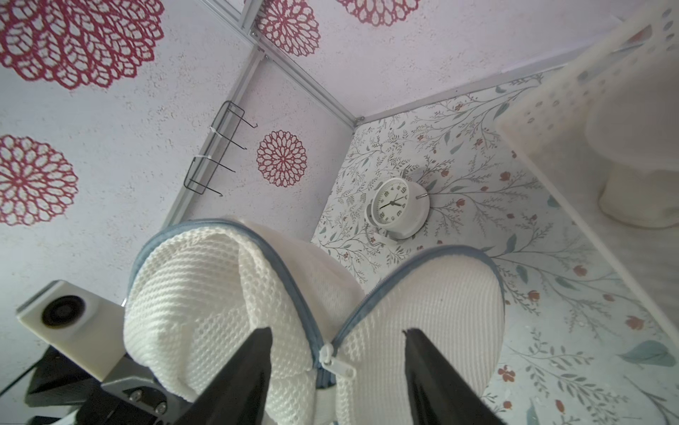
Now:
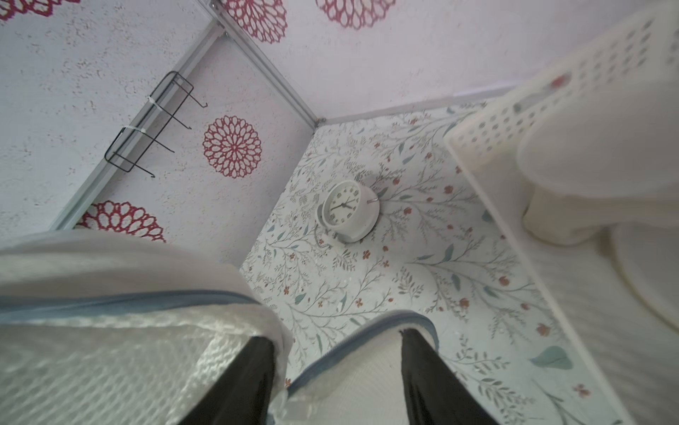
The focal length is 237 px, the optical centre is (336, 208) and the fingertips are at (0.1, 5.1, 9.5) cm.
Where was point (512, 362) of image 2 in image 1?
[598, 357]
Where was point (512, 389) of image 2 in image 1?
[599, 385]
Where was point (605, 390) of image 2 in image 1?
out of view
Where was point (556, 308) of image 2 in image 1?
[646, 298]
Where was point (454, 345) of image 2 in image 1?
[525, 339]
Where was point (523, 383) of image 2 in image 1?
[612, 380]
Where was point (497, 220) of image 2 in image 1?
[563, 205]
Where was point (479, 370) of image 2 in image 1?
[556, 365]
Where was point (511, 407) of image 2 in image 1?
[600, 404]
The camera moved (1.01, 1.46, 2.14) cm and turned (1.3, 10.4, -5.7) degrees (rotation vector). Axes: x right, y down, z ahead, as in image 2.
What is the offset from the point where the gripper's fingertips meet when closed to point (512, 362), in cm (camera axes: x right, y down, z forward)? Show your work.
Match in image 1: (598, 357)
Lens distortion: small
Without the rotation = (598, 357) rotated by (-1.3, -10.4, 5.7) degrees = (507, 361)
Shift in x = 507 - 512 = -5 px, too small to triangulate
Depth ≈ 25.6 cm
Right of the camera ≈ 19.1 cm
Down from the camera ≈ 15.6 cm
Offset = (right, down, depth) - fingertips = (19.1, 15.6, 25.6) - (0.1, 5.1, 9.5) = (19.0, 10.5, 16.1) cm
Would the fingertips close on that exact spot? no
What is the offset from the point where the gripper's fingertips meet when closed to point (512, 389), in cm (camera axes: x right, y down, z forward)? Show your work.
Match in image 1: (599, 385)
Lens distortion: small
Without the rotation = (599, 385) rotated by (-1.3, -10.4, 5.7) degrees = (506, 386)
Shift in x = 506 - 512 = -6 px, too small to triangulate
Depth ≈ 24.7 cm
Right of the camera ≈ 18.3 cm
Down from the camera ≈ 17.6 cm
Offset = (right, down, depth) - fingertips = (18.3, 17.6, 24.7) - (0.1, 5.1, 9.5) = (18.2, 12.5, 15.2) cm
Would the fingertips close on that exact spot? no
